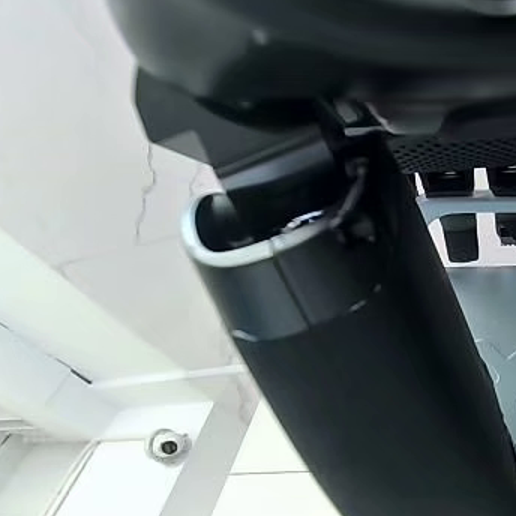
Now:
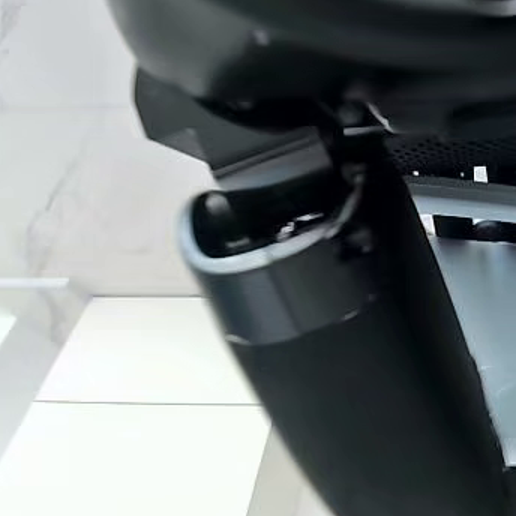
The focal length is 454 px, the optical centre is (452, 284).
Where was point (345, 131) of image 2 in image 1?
on the gripper
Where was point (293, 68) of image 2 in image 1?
on the gripper
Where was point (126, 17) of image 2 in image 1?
on the gripper
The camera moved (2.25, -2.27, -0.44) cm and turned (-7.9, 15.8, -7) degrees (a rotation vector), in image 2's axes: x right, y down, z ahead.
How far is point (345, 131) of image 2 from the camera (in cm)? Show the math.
In image 1: it moves with the camera, so can't triangulate
Depth ≈ 6.5 cm
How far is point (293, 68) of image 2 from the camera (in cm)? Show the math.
In image 1: it moves with the camera, so can't triangulate
Depth ≈ 5.2 cm
